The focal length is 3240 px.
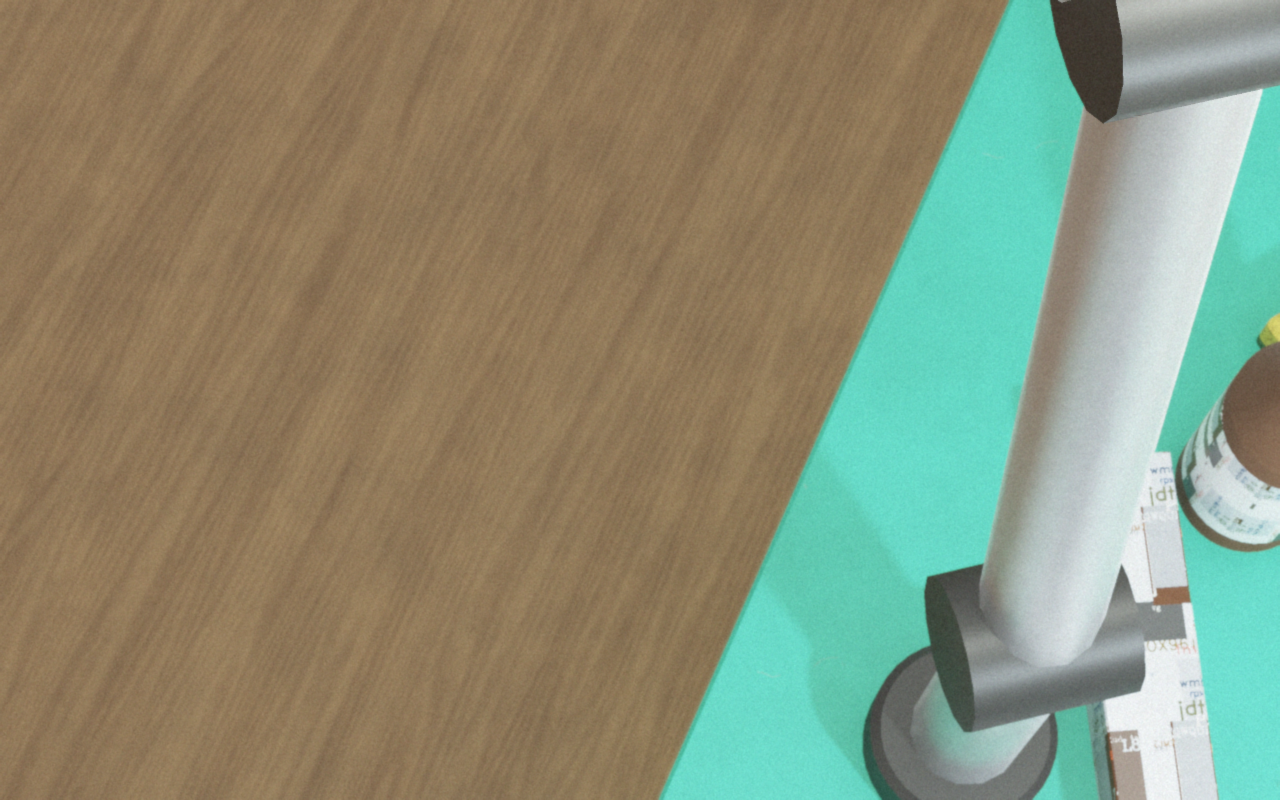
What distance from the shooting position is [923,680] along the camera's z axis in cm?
136.7

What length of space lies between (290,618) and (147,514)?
12.7cm

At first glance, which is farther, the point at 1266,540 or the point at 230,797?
the point at 230,797

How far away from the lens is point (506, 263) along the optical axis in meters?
2.369

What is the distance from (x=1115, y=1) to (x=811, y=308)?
1.543 m

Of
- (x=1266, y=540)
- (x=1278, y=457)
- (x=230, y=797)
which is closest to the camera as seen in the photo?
(x=1278, y=457)

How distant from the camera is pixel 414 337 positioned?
2.347 meters

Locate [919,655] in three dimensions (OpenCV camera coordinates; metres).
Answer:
(0.119, 0.108, 1.372)

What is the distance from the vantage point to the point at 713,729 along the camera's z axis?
1391 millimetres

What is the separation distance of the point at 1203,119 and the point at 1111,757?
21.10 inches

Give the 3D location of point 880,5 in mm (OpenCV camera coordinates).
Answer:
(182, -299, 2453)

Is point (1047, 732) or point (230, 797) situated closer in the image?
point (1047, 732)

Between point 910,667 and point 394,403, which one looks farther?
point 394,403

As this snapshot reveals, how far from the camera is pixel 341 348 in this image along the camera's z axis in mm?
2341

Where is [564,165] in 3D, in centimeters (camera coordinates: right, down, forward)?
(-5.6, -17.4, 239.6)

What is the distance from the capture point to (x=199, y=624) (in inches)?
89.37

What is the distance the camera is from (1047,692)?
3.883 ft

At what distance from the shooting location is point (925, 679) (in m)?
1.368

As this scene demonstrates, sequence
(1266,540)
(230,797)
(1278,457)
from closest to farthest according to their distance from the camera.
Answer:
(1278,457), (1266,540), (230,797)

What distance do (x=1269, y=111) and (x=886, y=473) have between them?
25.6 centimetres

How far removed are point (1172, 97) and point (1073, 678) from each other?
1.246 ft

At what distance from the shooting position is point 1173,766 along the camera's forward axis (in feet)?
4.464

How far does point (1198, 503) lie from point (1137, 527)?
0.036 meters
